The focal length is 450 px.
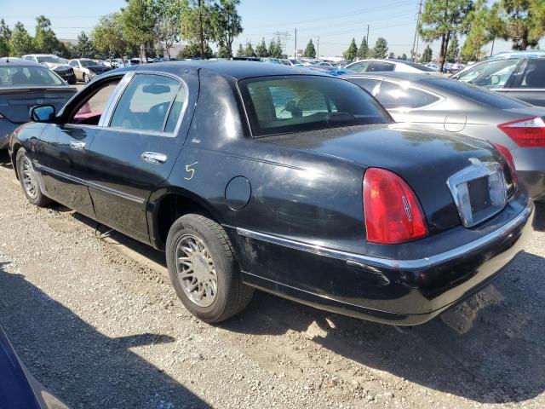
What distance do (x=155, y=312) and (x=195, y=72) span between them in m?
1.71

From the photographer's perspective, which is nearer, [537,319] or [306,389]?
[306,389]

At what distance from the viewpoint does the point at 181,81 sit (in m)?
3.16

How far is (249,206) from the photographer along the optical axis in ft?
8.13

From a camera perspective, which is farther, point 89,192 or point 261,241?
point 89,192

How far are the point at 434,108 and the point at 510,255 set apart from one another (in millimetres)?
2787

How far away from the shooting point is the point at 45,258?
394 cm

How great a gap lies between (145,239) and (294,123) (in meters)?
1.42

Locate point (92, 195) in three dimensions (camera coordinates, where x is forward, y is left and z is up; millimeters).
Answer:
(3797, 1524, 76)

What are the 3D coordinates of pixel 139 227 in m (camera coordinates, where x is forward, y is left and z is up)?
(3.36, 1.00, -0.18)

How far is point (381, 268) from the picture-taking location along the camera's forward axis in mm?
2094

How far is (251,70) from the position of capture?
3211 millimetres

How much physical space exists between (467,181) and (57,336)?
104 inches

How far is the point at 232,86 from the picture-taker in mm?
2883

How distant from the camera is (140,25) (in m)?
39.0

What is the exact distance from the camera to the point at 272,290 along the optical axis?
2.50 metres

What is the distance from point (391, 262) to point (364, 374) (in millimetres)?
833

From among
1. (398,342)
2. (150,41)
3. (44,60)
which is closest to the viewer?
(398,342)

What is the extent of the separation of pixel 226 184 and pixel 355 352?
128cm

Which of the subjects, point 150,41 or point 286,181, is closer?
point 286,181

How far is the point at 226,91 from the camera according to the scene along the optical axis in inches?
113

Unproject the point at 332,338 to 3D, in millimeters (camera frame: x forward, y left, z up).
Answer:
(2859, -383, -855)

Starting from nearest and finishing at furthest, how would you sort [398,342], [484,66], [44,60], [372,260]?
[372,260] → [398,342] → [484,66] → [44,60]
